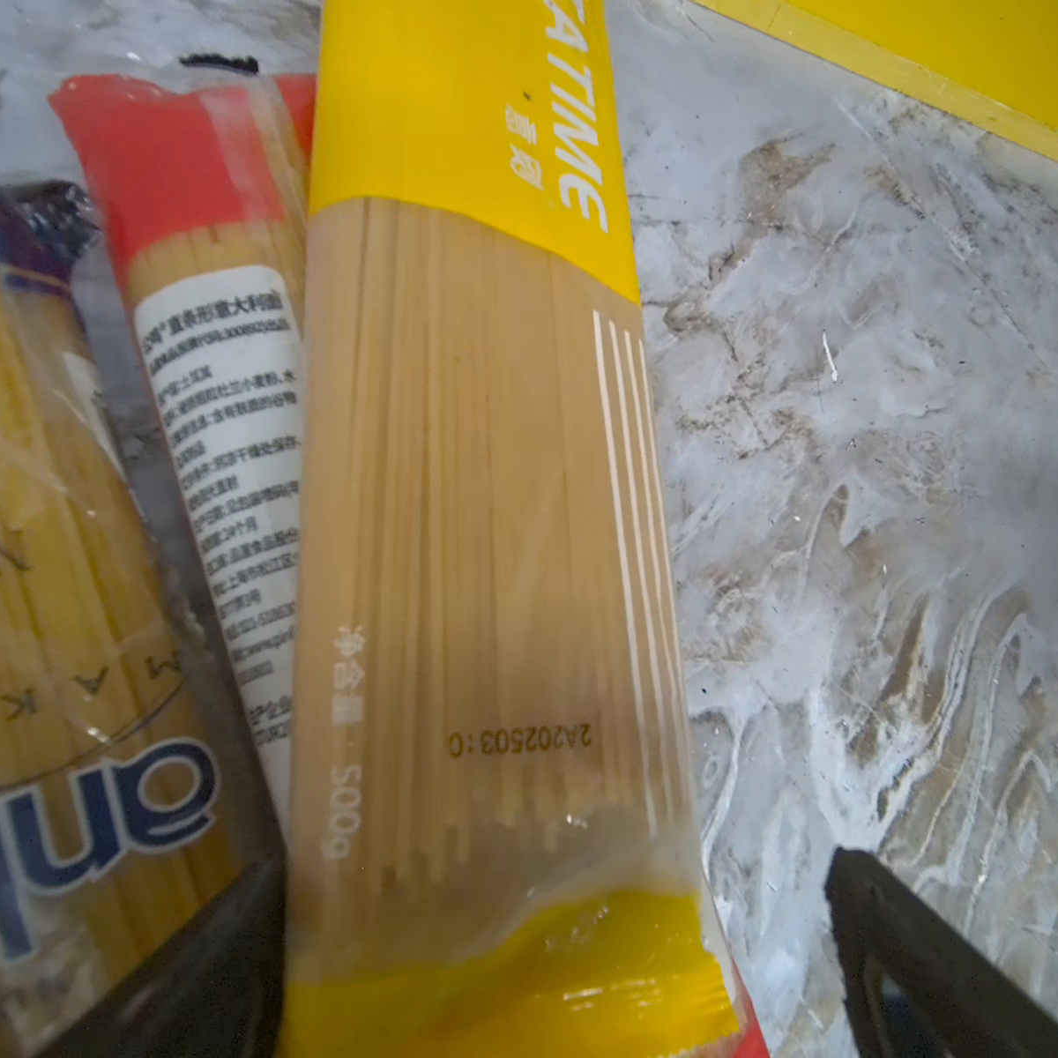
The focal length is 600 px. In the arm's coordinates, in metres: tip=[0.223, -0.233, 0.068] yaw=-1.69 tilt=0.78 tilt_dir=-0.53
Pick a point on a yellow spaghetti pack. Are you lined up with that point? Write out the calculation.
Yellow spaghetti pack: at (502, 923)
Spot straight below the gripper: (551, 895)
Error right in the picture ≈ -0.009 m
Error up in the picture ≈ -0.003 m
Picture right, in the arm's axes = (cos(yaw), sin(yaw)) = (cos(-1.69), sin(-1.69)) = (-0.119, -0.993)
Picture up, in the arm's axes = (-sin(yaw), cos(yaw)) = (0.993, -0.119)
Move = error right × picture right + error up × picture up = -0.009 × (-0.119, -0.993) + (-0.003) × (0.993, -0.119) = (-0.002, 0.009) m
Target = tip + move = (0.223, -0.233) + (-0.002, 0.009) = (0.221, -0.224) m
Length of the move = √((-0.002)² + 0.009²) = 0.009 m
Lined up (within 0.02 m)? 0.009 < 0.02, so yes
